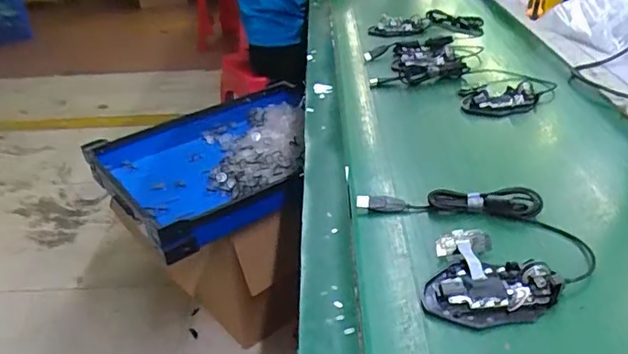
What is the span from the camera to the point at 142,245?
1.54 metres

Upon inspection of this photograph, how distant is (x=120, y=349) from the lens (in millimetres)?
1329

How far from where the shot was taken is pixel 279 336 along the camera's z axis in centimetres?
131.2

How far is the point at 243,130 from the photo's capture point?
1.44 metres

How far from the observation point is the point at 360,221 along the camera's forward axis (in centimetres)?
56.5

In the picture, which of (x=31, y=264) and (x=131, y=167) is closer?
(x=131, y=167)

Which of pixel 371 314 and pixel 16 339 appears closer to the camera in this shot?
pixel 371 314

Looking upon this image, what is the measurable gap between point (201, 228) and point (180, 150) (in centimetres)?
41.8

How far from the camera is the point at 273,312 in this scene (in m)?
1.31

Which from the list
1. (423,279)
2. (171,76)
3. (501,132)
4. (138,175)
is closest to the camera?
(423,279)

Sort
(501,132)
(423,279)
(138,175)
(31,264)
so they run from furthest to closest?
(31,264)
(138,175)
(501,132)
(423,279)

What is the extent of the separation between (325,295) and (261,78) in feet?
4.09

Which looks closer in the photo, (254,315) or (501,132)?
(501,132)

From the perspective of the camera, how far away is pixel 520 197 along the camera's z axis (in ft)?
1.78

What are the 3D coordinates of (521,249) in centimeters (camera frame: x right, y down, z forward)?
(20.1, 7.0, 50.7)

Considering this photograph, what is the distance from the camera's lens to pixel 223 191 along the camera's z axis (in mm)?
1202

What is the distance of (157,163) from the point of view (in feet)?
4.33

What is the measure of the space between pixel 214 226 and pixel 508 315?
27.13 inches

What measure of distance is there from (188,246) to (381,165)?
0.51m

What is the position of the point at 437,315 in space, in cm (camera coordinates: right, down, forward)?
(10.4, 11.7, 44.1)

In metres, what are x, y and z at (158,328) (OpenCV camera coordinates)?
(-0.414, 0.404, 1.401)

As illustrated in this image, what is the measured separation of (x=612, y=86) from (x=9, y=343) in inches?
59.04

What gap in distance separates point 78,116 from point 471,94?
1940mm
